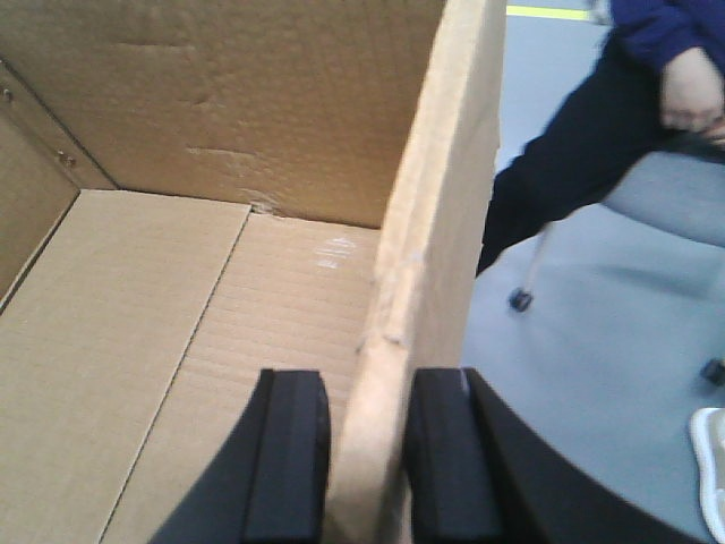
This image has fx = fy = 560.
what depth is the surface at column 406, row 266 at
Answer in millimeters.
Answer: 111
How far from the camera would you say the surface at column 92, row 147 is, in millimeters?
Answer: 382
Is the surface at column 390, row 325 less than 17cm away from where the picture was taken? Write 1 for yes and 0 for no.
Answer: 1
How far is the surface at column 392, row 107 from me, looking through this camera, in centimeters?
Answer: 25.5
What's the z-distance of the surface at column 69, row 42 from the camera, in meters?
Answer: 0.296
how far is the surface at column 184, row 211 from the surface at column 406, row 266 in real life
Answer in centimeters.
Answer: 31.4
